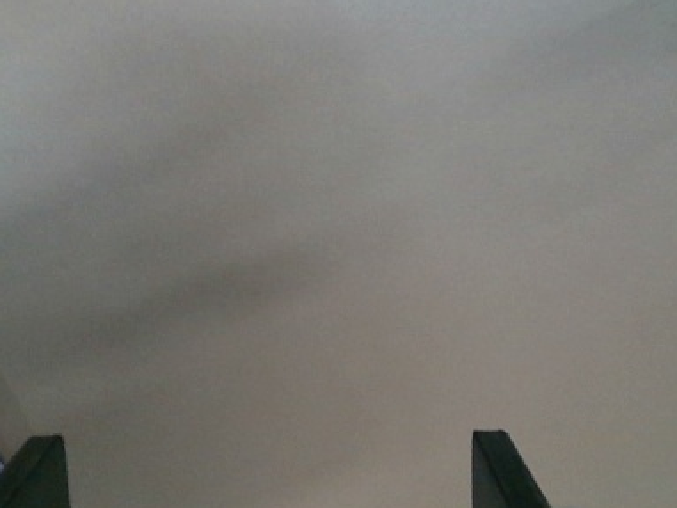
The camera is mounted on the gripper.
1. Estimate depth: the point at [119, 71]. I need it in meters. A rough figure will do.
0.36m.
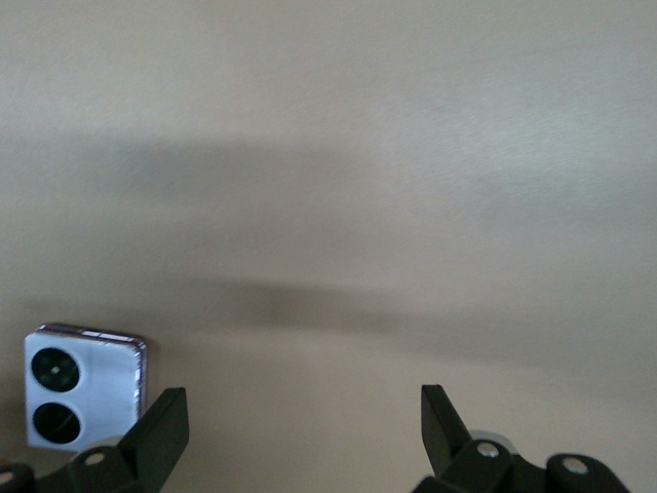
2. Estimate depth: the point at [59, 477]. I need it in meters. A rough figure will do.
0.10m.
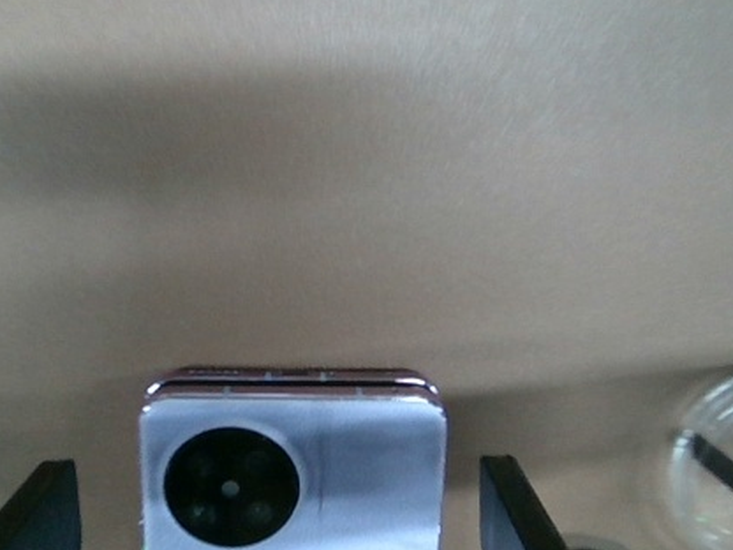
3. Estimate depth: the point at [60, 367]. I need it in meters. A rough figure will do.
0.17m.
